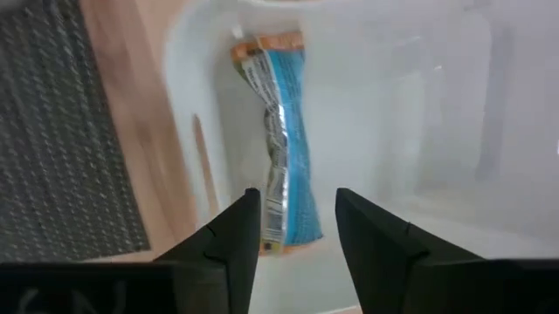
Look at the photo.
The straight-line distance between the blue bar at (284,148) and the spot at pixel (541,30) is 191 millimetres.
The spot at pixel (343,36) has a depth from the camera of 174 millimetres.
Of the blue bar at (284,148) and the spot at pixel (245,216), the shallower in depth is the spot at pixel (245,216).
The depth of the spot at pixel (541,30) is 187 millimetres.
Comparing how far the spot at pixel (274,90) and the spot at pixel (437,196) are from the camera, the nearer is the spot at pixel (274,90).
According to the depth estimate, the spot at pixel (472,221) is 231 millimetres from the camera.
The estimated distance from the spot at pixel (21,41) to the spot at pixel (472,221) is 330 millimetres.
